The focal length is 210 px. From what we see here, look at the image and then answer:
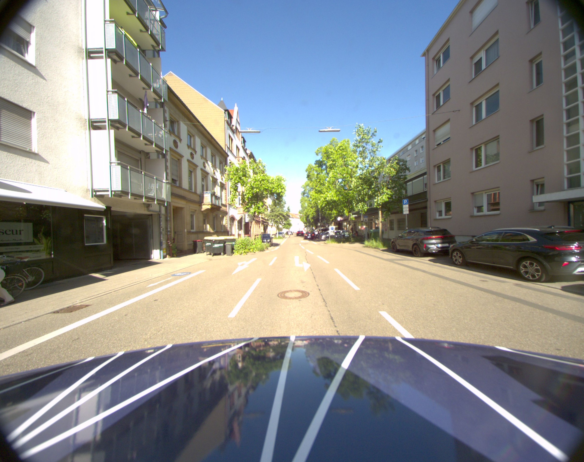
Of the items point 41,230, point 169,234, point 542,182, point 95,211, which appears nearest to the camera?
point 95,211

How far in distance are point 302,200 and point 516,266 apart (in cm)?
5964

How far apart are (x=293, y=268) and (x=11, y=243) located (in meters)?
8.93

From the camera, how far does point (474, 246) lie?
7.60 meters

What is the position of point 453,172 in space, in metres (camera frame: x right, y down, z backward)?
(11.01, -4.21, -14.11)

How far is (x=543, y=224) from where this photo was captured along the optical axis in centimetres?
902

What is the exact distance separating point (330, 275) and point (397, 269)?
10.2ft

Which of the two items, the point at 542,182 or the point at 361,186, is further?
the point at 361,186

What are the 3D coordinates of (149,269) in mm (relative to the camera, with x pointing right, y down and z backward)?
(-6948, 1756, -9889)

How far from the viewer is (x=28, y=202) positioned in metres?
5.23

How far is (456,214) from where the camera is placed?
45.8 feet

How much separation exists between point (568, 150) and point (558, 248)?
6500 mm

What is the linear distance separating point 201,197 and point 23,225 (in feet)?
35.7

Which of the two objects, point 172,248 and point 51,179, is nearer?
point 51,179

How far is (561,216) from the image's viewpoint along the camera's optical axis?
841 centimetres

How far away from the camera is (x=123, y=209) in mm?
9895

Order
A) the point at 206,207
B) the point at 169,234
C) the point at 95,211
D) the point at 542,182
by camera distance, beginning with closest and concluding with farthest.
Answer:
the point at 95,211 → the point at 542,182 → the point at 169,234 → the point at 206,207

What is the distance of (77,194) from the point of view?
7825 millimetres

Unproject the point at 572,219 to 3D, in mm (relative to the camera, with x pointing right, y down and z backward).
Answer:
(11191, -561, -8225)

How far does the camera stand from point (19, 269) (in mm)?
5303

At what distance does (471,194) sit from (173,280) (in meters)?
16.9

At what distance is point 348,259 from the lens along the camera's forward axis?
11588 millimetres

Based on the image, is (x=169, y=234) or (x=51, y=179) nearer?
(x=51, y=179)
